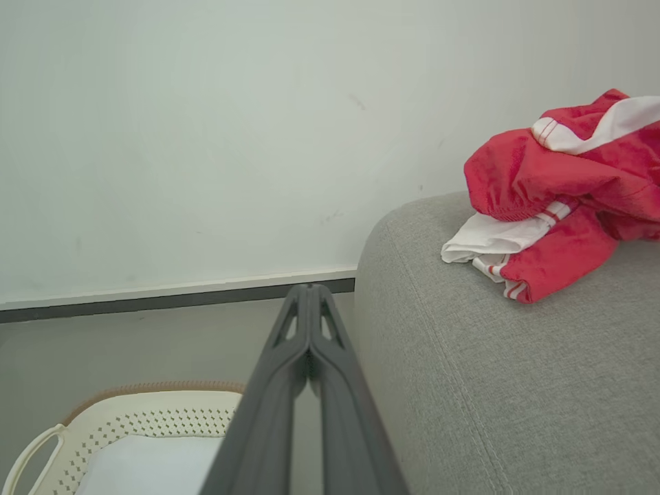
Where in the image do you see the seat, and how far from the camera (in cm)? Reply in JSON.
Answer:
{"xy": [526, 399], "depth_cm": 21.1}

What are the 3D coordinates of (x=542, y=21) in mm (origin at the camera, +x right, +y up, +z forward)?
(353, 375, 584)

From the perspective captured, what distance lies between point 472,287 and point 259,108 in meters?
0.500

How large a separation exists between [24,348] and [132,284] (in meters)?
0.303

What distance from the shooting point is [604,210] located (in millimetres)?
268

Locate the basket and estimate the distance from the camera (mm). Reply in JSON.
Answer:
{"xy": [149, 412], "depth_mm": 468}

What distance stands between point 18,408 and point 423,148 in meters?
0.961

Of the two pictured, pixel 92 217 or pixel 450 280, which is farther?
pixel 92 217

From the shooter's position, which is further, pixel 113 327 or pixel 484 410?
pixel 113 327

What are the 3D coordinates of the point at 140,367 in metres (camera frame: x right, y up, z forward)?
(-0.406, -0.255, 0.676)

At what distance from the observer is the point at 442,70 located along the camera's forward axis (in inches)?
24.12

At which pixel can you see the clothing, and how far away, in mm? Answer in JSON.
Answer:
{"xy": [601, 179], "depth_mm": 243}

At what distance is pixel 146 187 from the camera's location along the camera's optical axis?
0.677 meters

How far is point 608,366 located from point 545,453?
0.072 meters

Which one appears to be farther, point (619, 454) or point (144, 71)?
point (144, 71)

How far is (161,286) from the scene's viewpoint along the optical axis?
0.801 m

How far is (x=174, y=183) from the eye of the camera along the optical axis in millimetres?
677

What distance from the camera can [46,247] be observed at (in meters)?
0.726

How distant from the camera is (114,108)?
1.972 ft

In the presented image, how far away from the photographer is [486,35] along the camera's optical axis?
0.590m
